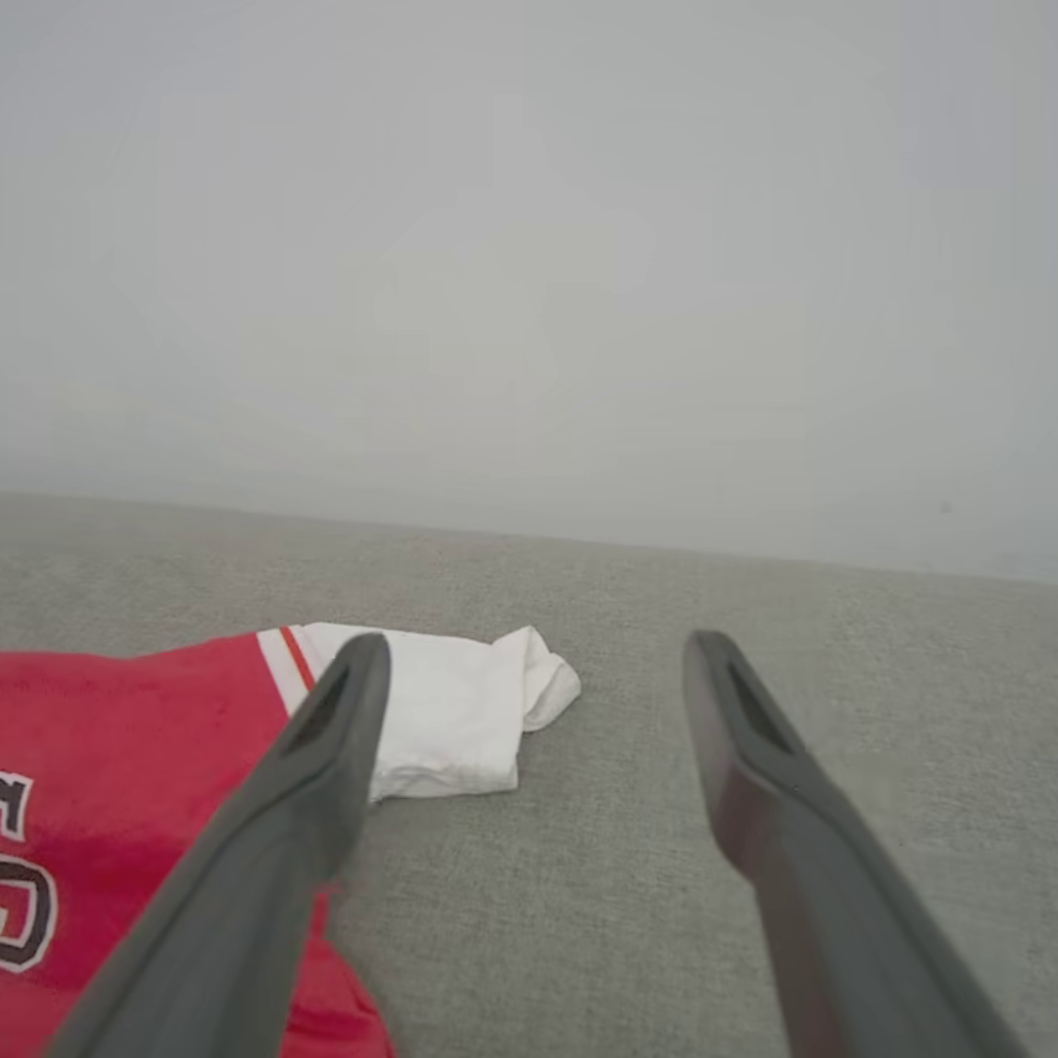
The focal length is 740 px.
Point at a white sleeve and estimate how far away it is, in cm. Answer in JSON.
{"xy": [519, 688], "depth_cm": 26.6}
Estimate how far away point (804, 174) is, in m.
0.41
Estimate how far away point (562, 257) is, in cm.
45.8
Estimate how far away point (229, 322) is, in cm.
52.1
